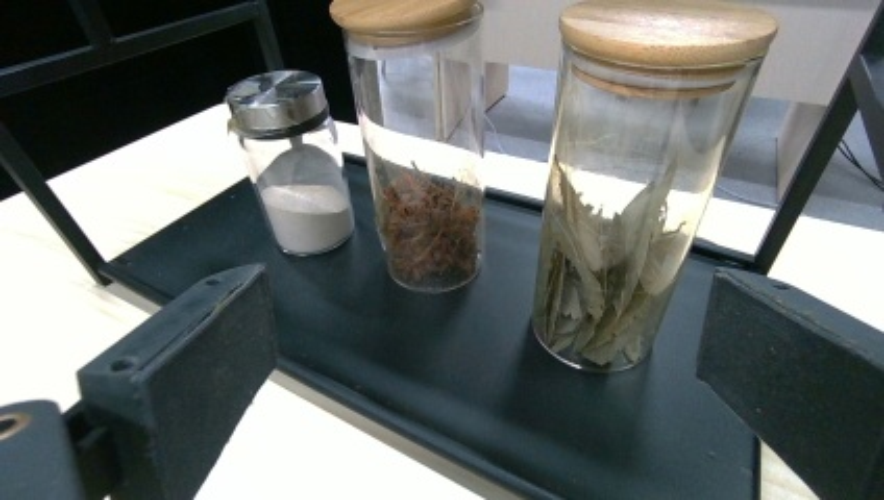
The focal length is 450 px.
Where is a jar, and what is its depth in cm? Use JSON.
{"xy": [280, 126], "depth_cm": 25.1}
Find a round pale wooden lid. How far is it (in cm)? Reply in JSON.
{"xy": [649, 34], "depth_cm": 13.8}
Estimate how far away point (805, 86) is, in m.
1.196
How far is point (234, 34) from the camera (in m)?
1.095
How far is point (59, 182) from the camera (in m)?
0.425
